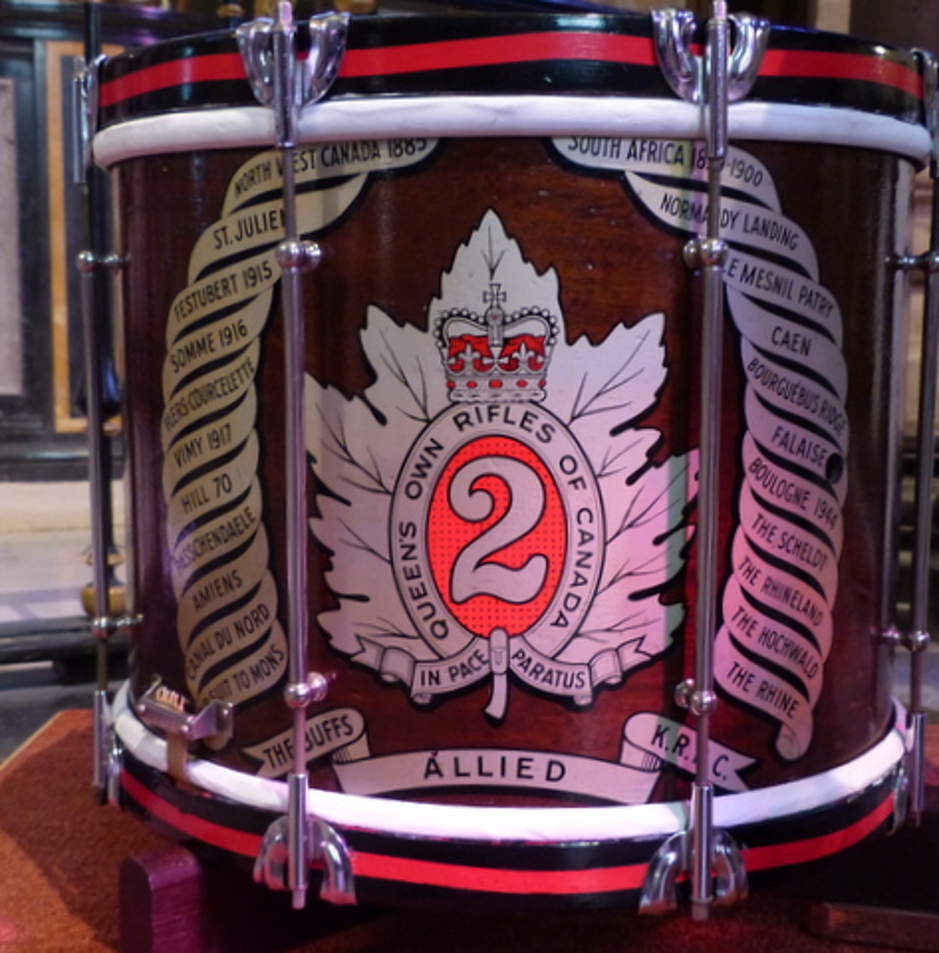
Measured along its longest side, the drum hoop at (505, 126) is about 36.2 cm.
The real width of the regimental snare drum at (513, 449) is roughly 40.4 cm.
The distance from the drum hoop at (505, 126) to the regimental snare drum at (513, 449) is 14.3 cm.
